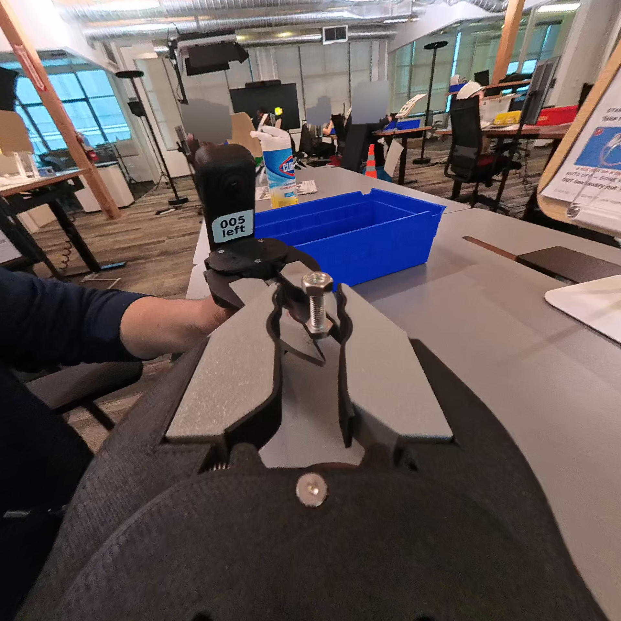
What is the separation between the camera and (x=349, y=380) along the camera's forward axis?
0.078 meters

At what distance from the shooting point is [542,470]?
201 mm

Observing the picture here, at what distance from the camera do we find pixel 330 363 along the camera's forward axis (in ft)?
1.031

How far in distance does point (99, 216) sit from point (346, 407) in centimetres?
611.0

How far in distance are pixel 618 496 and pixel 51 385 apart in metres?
0.673

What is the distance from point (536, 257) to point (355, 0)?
21.594 feet

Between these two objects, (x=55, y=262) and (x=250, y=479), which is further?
(x=55, y=262)

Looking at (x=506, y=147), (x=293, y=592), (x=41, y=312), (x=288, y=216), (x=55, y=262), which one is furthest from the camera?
(x=55, y=262)

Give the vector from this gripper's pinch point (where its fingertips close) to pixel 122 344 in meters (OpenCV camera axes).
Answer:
(-0.249, 0.059, 0.194)

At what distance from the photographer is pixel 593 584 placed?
0.152 m

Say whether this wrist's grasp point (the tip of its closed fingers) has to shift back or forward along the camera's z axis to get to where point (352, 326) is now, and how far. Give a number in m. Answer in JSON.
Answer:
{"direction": "back", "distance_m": 0.052}

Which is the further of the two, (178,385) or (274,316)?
(274,316)

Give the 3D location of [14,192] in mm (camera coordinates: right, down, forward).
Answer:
(-1716, -681, 1510)

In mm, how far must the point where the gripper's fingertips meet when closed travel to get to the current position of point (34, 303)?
360

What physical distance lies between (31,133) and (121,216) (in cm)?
204.5

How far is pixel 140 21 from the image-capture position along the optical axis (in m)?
4.154

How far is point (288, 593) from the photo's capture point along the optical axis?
1.50 inches

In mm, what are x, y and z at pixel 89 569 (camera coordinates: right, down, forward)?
(-34, 40, 40)

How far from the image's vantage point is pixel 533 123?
161.6 cm

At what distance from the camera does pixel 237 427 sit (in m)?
0.064

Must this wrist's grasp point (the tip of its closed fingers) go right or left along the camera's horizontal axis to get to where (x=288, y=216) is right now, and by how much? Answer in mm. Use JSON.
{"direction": "left", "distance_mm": 45}

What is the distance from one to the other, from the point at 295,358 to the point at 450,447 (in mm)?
271

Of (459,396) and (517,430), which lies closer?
(459,396)

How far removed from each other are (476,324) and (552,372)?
0.299 feet

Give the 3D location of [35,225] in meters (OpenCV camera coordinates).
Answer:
(-4.268, -1.314, 4.048)

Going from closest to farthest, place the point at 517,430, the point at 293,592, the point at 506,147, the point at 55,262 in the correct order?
1. the point at 293,592
2. the point at 517,430
3. the point at 506,147
4. the point at 55,262

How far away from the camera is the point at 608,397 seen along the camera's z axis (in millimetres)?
243
